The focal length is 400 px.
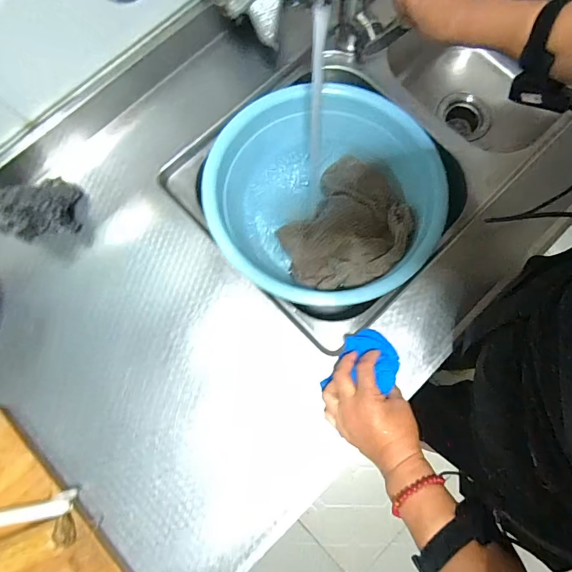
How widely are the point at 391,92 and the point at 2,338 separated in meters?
0.660

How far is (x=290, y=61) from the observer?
619 mm

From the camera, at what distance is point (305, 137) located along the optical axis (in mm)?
664

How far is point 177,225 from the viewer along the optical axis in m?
0.582

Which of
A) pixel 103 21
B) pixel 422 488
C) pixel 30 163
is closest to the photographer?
pixel 422 488

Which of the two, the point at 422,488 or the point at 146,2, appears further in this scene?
the point at 146,2

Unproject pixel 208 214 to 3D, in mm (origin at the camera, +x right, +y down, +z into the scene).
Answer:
(-109, -103, 588)

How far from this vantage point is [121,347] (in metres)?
0.553

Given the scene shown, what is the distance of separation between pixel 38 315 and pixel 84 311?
63 mm

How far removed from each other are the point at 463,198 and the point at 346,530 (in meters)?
1.043

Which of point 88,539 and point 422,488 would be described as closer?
point 422,488

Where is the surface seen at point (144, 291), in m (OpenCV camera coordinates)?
(-0.190, 0.008, 0.566)

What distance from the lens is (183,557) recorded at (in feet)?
1.599

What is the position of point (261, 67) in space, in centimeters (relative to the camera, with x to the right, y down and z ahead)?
(-3.5, -34.2, 62.7)

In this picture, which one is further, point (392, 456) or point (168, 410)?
point (168, 410)

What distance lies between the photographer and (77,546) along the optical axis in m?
0.492

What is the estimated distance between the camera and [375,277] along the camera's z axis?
0.582m

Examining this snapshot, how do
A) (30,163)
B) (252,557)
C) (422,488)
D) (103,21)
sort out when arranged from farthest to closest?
(30,163) → (103,21) → (252,557) → (422,488)

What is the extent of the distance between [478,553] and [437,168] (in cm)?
48.1

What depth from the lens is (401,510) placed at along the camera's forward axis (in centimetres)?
37.5

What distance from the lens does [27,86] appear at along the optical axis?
0.535 metres

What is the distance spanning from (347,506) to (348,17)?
120.9 cm

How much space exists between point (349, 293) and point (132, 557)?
0.411m
